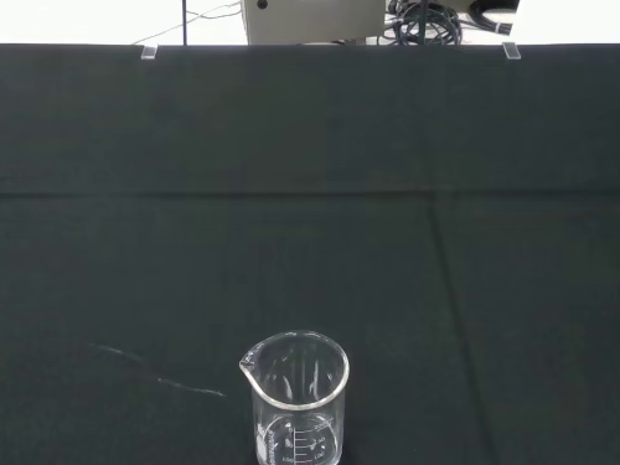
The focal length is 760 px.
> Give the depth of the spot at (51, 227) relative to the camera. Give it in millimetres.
757 mm
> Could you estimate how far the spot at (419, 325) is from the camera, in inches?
26.1 in
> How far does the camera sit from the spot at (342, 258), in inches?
28.6 in
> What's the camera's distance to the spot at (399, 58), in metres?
1.029 m
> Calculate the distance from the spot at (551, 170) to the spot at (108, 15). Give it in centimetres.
216.8 cm
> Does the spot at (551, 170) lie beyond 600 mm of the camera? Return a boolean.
true
